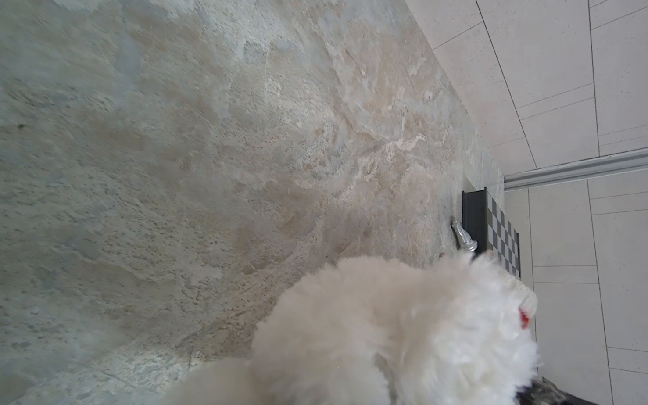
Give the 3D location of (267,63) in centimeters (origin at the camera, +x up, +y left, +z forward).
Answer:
(9.4, 4.0, 22.6)

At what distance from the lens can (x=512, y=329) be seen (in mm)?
89

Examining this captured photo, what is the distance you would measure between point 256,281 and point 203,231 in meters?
0.045

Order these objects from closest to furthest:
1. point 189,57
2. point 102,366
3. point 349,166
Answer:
point 102,366 < point 189,57 < point 349,166

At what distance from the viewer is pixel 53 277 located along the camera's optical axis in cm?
12.5

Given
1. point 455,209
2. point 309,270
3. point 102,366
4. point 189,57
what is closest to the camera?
point 102,366

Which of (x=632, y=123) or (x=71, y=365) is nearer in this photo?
(x=71, y=365)

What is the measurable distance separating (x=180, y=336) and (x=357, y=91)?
0.826ft

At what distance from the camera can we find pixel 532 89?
0.544 m

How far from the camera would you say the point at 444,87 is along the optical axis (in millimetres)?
499

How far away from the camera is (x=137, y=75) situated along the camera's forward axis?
0.530 ft

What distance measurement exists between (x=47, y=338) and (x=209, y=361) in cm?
7.1

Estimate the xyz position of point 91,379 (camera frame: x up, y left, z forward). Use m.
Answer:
(-0.071, 0.100, 0.127)

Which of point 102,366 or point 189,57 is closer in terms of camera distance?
point 102,366

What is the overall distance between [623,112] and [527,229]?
0.295 m

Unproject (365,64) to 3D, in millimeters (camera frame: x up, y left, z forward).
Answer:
(136, -45, 325)

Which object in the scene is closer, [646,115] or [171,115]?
[171,115]

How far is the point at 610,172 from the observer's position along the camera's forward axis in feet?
2.123

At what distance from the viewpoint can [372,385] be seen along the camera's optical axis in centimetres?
7.4

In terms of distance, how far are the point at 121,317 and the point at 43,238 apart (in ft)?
0.142

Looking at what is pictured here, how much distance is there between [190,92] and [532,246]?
0.816m

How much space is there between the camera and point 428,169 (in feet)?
1.355

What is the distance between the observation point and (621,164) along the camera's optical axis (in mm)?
628
